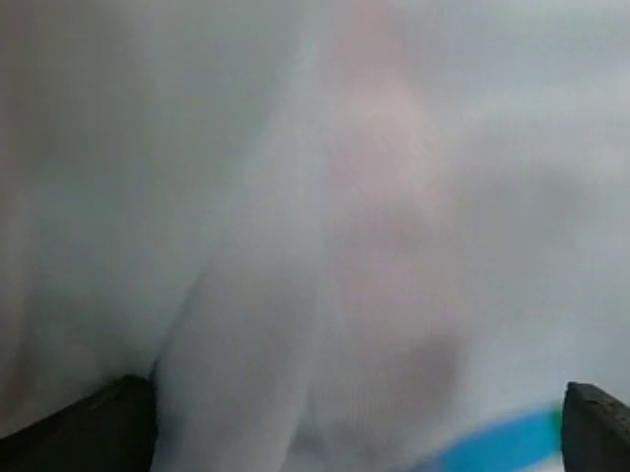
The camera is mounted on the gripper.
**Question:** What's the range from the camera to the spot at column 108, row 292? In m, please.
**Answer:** About 0.144 m.

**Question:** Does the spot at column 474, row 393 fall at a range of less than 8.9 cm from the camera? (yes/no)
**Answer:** No.

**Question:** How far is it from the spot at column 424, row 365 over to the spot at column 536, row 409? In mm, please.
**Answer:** About 47 mm.

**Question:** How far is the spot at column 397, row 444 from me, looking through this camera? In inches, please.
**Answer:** About 7.3 in.

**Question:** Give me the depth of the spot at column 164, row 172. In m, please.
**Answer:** About 0.139 m.

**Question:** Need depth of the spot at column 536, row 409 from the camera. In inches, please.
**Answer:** About 8.0 in.

